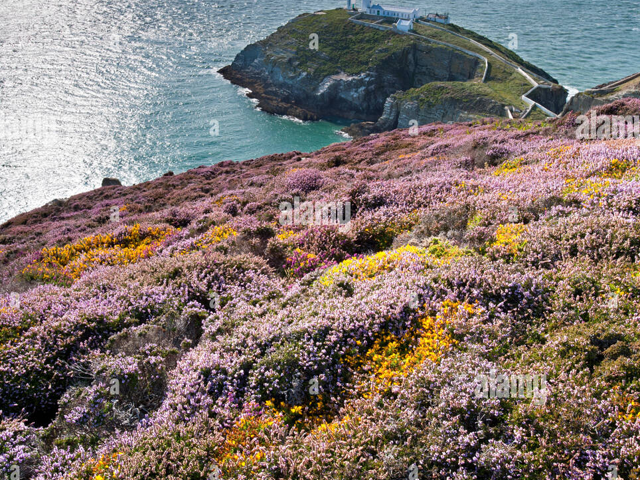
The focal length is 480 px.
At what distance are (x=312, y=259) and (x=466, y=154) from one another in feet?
40.3

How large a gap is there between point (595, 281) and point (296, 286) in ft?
19.5

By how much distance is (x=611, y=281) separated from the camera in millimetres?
8747

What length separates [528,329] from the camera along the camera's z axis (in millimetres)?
8210

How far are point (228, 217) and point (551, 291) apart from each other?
11.6 meters

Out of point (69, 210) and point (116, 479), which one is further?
point (69, 210)

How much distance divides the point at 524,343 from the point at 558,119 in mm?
23531

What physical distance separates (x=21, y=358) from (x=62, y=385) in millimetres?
1051

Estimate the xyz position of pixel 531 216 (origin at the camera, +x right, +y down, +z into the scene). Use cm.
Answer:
(523, -57, 1185)

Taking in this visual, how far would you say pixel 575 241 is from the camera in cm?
1009

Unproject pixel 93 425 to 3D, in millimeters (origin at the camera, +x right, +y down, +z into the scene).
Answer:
(-3938, 3229, 8181)

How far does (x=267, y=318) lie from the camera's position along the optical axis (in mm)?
9508

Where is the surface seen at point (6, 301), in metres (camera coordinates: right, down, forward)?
(-7.67, 1.51, 11.55)

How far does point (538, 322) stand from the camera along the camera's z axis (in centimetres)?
833

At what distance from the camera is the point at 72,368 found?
930 cm

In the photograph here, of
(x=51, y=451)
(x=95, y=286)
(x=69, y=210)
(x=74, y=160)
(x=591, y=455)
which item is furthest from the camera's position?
(x=74, y=160)

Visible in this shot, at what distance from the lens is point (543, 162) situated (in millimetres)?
16546

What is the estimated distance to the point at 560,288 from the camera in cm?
882

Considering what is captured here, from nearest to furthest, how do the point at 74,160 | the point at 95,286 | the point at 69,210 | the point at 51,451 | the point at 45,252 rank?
the point at 51,451, the point at 95,286, the point at 45,252, the point at 69,210, the point at 74,160

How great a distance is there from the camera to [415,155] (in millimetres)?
24426

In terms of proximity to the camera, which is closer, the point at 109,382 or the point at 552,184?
the point at 109,382

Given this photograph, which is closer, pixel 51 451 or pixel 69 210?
pixel 51 451

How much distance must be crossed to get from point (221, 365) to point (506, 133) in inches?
872
